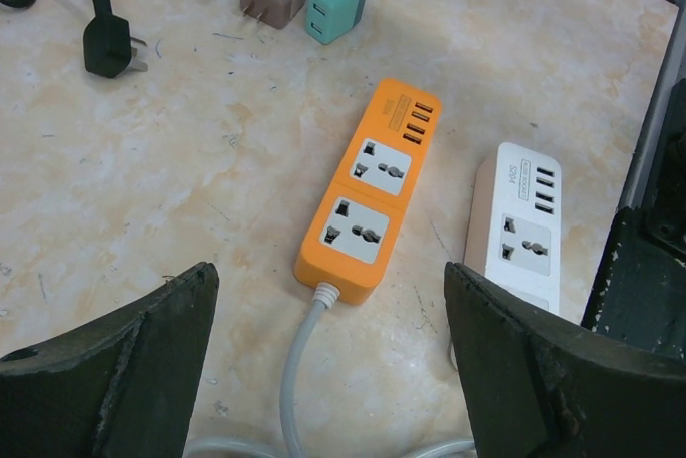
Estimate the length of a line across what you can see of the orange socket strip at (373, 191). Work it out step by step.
True size ≈ 4.8 cm
Edge pixels: (335, 174), (406, 206)
Size in the image = √((406 - 335)² + (206 - 174)²) = 78 px
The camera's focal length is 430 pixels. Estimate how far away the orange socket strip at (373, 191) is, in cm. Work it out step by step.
Depth = focal length · true size / size in the image = 430 · 4.8 / 78 = 26.5 cm
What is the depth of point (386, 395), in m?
0.24
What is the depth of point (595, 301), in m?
0.29
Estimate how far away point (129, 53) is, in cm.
28.9
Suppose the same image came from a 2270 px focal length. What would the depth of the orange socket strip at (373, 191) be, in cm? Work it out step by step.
Depth = focal length · true size / size in the image = 2270 · 4.8 / 78 = 139.7 cm
